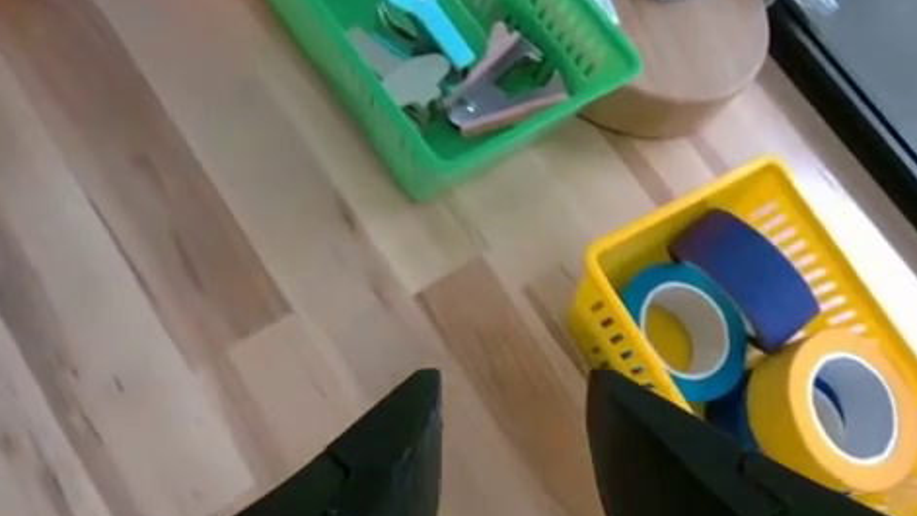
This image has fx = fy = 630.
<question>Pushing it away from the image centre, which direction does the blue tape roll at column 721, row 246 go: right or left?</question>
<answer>Right.</answer>
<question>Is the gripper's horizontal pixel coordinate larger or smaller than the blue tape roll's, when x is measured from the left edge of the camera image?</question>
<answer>Smaller.</answer>
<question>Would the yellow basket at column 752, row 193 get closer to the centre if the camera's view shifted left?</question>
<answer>No.</answer>
